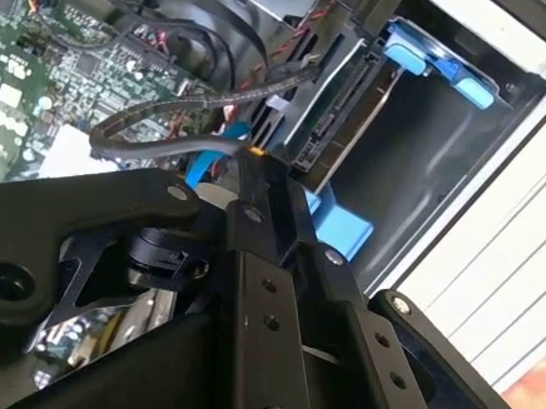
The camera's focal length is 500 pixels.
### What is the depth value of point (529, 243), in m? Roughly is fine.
The depth is 0.41 metres.

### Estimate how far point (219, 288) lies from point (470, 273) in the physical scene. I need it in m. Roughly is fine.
Around 0.37 metres, point to point.

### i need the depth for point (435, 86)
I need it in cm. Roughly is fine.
That's 27 centimetres.

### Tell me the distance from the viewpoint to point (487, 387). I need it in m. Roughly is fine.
0.10 metres.

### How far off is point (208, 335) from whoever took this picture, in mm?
It's about 86 millimetres away.

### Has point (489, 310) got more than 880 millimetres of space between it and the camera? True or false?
False

